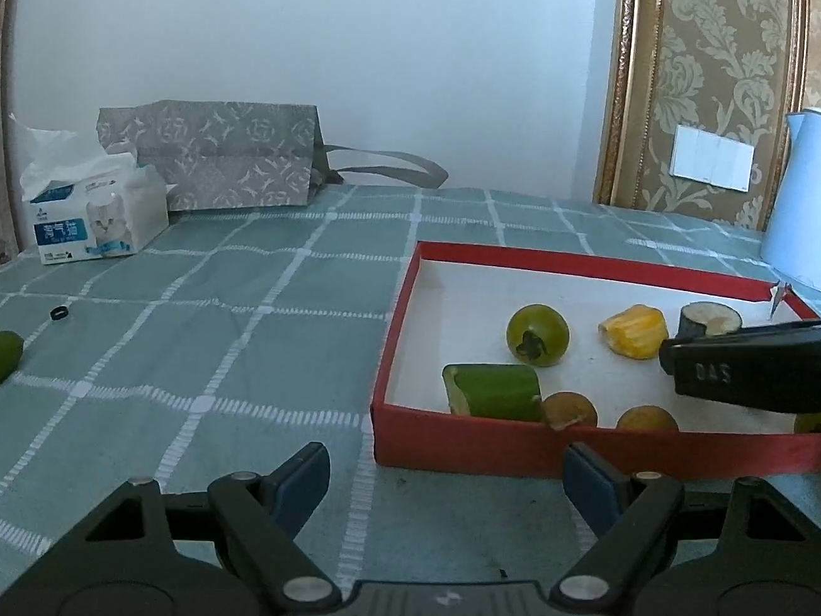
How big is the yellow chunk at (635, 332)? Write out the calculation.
True size ≈ 3.5 cm
Opposite edges: (624, 309), (649, 359)
Apparent size = √((649 − 624)² + (359 − 309)²) = 56 px
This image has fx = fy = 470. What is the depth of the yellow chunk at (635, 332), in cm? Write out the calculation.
Distance from the camera = focal length × true size / apparent size = 470 × 3.5 / 56 = 29.4 cm
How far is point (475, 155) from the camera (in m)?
0.775
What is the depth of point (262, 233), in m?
0.429
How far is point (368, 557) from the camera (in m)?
0.156
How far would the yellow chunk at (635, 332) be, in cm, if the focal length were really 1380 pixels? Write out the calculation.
Distance from the camera = focal length × true size / apparent size = 1380 × 3.5 / 56 = 86.2 cm
